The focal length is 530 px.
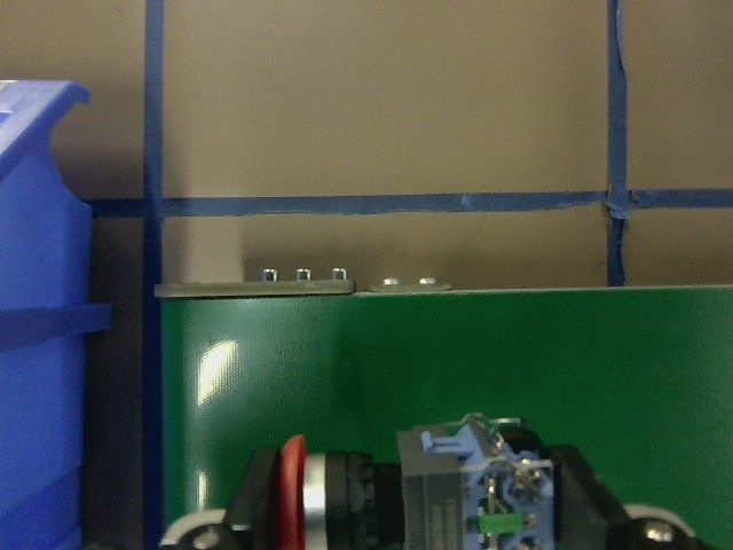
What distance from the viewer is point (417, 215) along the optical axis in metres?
0.279

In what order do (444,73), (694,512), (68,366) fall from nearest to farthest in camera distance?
(694,512) < (68,366) < (444,73)

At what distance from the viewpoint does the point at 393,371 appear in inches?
8.24

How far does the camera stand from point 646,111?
278 mm

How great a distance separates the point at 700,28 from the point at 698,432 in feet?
0.689

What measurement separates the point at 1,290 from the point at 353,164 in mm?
167

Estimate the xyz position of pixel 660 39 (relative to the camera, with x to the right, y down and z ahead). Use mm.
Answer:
(153, -125, 278)

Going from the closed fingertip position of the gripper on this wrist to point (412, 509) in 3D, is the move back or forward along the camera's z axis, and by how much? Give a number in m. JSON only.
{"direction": "back", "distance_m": 0.022}

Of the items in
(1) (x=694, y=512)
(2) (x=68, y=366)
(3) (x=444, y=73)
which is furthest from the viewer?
(3) (x=444, y=73)

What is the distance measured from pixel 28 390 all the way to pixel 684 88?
1.141 ft

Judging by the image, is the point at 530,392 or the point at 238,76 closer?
the point at 530,392

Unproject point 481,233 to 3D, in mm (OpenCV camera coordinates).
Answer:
(59, -23, 278)

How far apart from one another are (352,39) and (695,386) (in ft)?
0.752

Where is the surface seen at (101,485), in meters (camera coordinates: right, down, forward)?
(-0.142, 0.110, 0.281)

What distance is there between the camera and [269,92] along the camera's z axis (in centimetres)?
28.2

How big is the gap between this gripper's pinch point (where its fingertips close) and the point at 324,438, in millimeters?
58

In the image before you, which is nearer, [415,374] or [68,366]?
[415,374]

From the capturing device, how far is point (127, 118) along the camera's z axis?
0.284 meters

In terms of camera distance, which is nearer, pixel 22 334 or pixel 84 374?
pixel 22 334

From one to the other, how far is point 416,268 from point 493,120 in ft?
0.287

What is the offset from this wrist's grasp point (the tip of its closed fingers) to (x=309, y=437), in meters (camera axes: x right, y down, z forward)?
(-0.036, 0.006, 0.049)

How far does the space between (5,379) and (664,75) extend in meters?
0.341

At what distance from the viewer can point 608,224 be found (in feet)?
0.909

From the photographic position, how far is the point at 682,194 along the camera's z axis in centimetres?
27.6

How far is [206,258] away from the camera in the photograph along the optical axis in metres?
0.282

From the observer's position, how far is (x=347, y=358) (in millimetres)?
210

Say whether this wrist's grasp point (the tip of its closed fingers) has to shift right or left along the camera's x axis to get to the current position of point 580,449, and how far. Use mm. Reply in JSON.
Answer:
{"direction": "right", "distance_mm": 70}
